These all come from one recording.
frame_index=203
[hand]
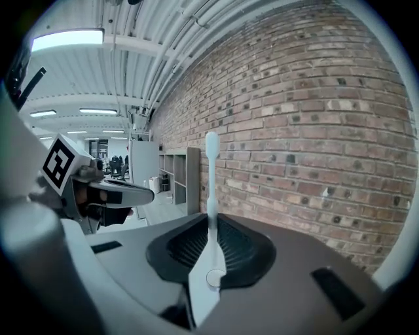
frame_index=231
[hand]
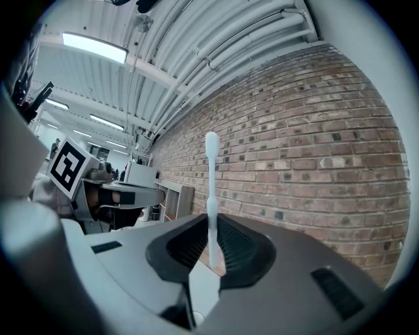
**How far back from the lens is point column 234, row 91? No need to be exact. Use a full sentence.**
The image puts point column 234, row 91 at a depth of 32 in.

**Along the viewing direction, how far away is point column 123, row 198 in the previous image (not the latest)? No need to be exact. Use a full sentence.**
The estimated depth of point column 123, row 198 in the previous image (not the latest) from the camera is 5 in.

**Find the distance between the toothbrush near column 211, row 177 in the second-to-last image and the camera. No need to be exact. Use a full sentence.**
The toothbrush near column 211, row 177 in the second-to-last image appears at a camera distance of 4 in.

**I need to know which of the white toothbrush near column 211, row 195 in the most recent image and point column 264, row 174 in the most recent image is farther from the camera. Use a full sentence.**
Of the pair the white toothbrush near column 211, row 195 in the most recent image and point column 264, row 174 in the most recent image, the one farther out is point column 264, row 174 in the most recent image.

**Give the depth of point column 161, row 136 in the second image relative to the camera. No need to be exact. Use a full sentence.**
Point column 161, row 136 in the second image is at a depth of 104 in.

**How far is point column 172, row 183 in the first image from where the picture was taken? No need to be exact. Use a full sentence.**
Measured from the camera, point column 172, row 183 in the first image is 52 in away.

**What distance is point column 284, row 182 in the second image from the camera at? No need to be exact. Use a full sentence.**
The distance from the camera to point column 284, row 182 in the second image comes out to 16 in.

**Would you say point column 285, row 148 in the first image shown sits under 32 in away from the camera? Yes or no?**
Yes.

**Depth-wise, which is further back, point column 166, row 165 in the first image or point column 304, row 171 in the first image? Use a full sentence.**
Comparing how far point column 166, row 165 in the first image and point column 304, row 171 in the first image are from the camera, the farther is point column 166, row 165 in the first image.

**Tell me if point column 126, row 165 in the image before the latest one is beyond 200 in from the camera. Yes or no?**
No.

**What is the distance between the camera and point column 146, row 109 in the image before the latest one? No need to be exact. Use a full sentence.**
The depth of point column 146, row 109 in the image before the latest one is 82 in.

